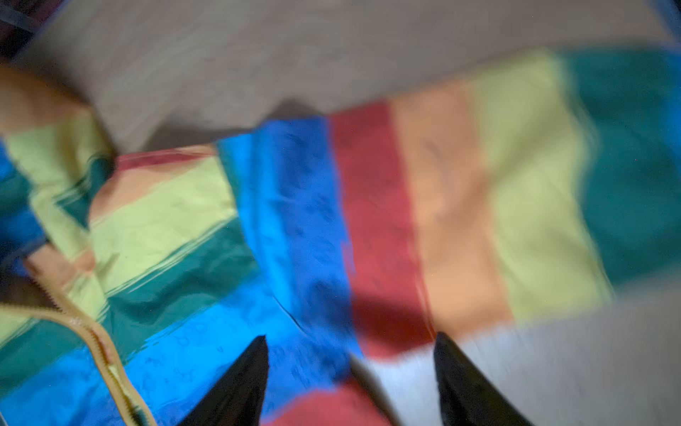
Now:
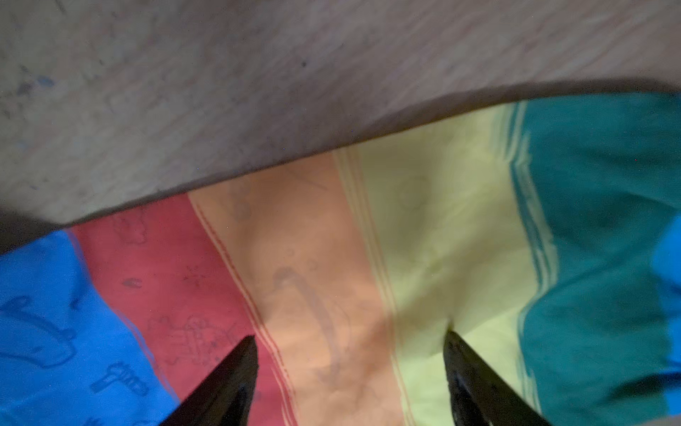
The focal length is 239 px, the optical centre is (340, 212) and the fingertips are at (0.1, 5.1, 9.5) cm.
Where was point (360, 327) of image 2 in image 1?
[468, 182]
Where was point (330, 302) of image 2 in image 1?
[451, 165]
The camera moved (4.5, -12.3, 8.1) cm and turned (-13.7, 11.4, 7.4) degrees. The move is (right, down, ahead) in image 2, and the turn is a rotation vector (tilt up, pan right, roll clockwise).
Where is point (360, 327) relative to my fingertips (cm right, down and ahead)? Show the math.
In image 1: (468, 182)
Lens distortion: small
Without the rotation = (468, 182) rotated by (13.7, -11.4, -7.4) degrees = (410, 113)
Disparity in y = 113 - 327 = -214 px
Pixels from centre = 113 - 212 = -99 px
Depth = (focal length * move down - pixels from centre * move ahead) / disparity = (239 * (-12.3) - (-99) * 8.1) / (-214) = (-2939.7 - (-801.9)) / (-214) = -2137.8 / (-214) = 10.0 cm
Right of the camera: about 0.8 cm
Down from the camera: about 4.5 cm
Offset = (right, down, depth) - fingertips = (0.8, 4.5, 10.0) - (0.1, 5.1, 9.5) = (0.7, -0.6, 0.5) cm
If I closed now, would that point be between the fingertips? maybe
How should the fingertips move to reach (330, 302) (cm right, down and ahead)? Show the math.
In image 1: (451, 165)
Lens distortion: small
Without the rotation = (451, 165) rotated by (13.7, -11.4, -7.4) degrees = (393, 95)
Disparity in y = 95 - 302 = -207 px
Pixels from centre = 95 - 212 = -117 px
Depth = (focal length * move down - pixels from centre * move ahead) / disparity = (239 * (-12.3) - (-117) * 8.1) / (-207) = (-2939.7 - (-947.7)) / (-207) = -1992 / (-207) = 9.6 cm
Right of the camera: about -0.4 cm
Down from the camera: about 3.4 cm
Offset = (right, down, depth) - fingertips = (-0.4, 3.4, 9.6) - (0.1, 5.1, 9.5) = (-0.5, -1.7, 0.1) cm
If I closed now, would that point be between the fingertips? maybe
